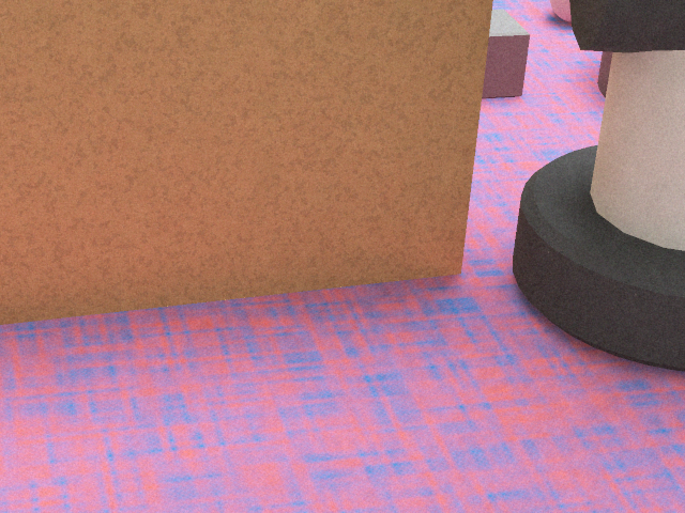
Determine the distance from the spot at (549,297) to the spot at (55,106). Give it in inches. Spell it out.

seven inches

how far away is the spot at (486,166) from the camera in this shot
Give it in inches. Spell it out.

twenty-five inches

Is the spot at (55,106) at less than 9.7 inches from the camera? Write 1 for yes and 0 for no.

0

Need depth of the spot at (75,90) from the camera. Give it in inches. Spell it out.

nineteen inches

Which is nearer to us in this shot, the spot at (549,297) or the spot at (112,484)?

the spot at (112,484)

